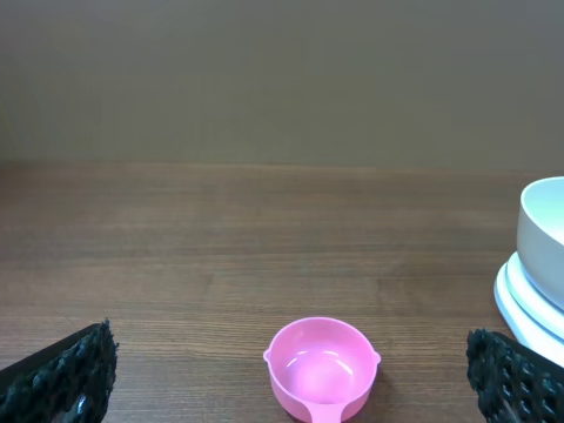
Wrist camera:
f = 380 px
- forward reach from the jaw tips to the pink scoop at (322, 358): 14.0 centimetres
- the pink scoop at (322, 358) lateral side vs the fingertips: right
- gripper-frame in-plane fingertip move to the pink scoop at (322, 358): 1.7 centimetres to the right, then 15.5 centimetres down
